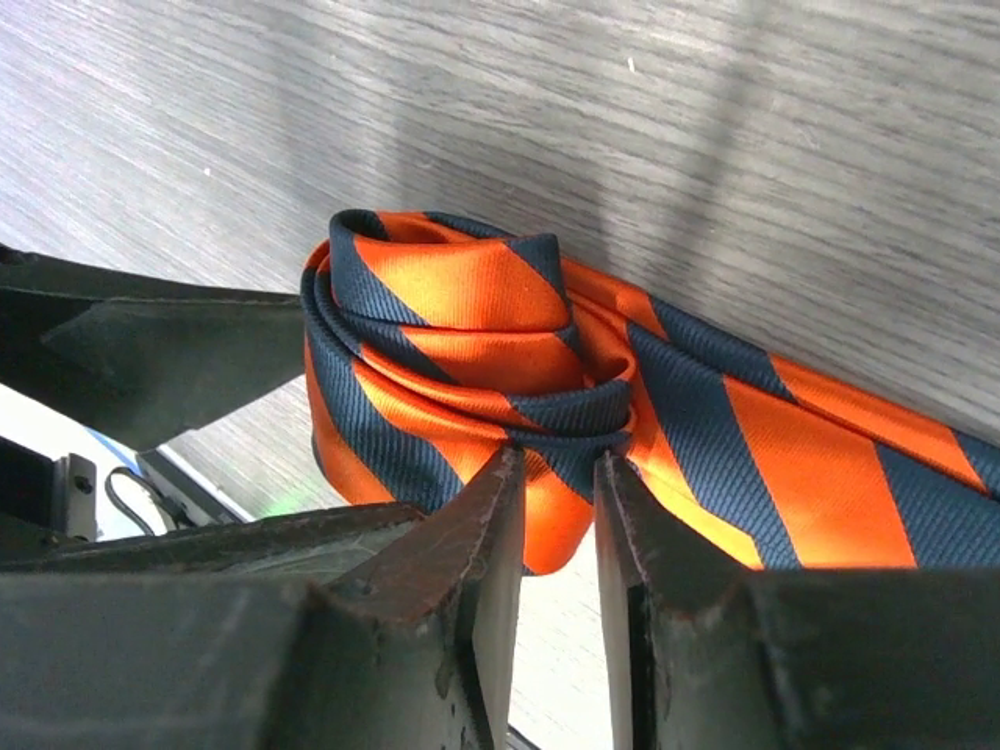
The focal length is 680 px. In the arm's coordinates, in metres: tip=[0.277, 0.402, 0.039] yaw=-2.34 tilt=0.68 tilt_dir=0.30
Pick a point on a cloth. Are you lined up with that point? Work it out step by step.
Cloth: at (480, 347)
Where the gripper would land if it went straight down: (557, 465)
Offset right in the image ≈ -0.010 m
Offset up in the image ≈ 0.031 m
Image right, in the arm's axes = (cos(yaw), sin(yaw)) = (cos(-2.34), sin(-2.34)) = (-0.696, -0.718)
Image up, in the arm's axes = (-sin(yaw), cos(yaw)) = (0.718, -0.696)
Move = offset right × image right + offset up × image up = -0.010 × (-0.696, -0.718) + 0.031 × (0.718, -0.696) = (0.029, -0.014) m
Target = tip + move = (0.277, 0.402) + (0.029, -0.014) = (0.306, 0.388) m
Distance to move = √(0.029² + (-0.014)²) = 0.032 m
Lined up (within 0.02 m)? 0.032 ≥ 0.02, so no
